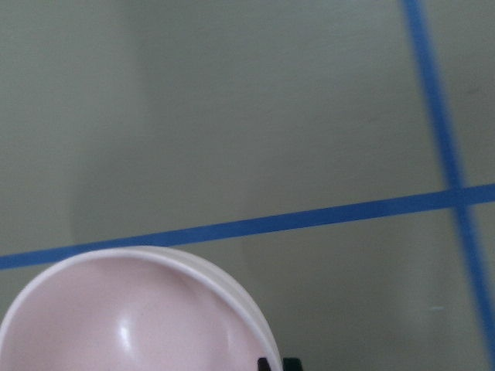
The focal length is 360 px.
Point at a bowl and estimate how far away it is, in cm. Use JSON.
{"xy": [116, 308], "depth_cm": 18.8}
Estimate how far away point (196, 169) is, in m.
0.227
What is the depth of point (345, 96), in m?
0.206
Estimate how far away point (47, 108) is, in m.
0.246
